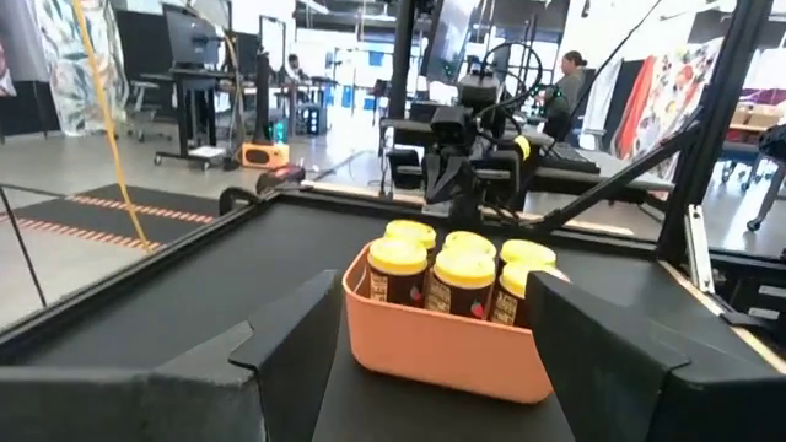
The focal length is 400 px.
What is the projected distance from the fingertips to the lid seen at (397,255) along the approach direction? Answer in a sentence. The along-axis distance from the fingertips to the lid seen at (397,255) works out to 202mm.
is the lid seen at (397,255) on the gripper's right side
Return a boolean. False
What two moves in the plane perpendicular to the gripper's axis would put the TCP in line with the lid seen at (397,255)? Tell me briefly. The gripper should go 10mm to the left and 80mm down.
